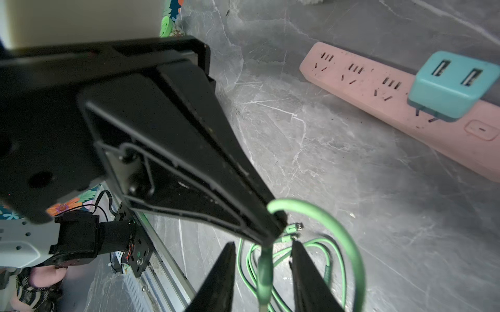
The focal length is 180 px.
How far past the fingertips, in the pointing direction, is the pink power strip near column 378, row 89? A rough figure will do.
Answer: 13 cm
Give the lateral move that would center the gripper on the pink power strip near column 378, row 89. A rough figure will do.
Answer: right by 13 cm
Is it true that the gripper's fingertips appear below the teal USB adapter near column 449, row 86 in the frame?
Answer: yes
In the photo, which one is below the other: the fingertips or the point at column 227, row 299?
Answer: the point at column 227, row 299
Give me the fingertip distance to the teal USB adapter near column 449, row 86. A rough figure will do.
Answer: 17 cm
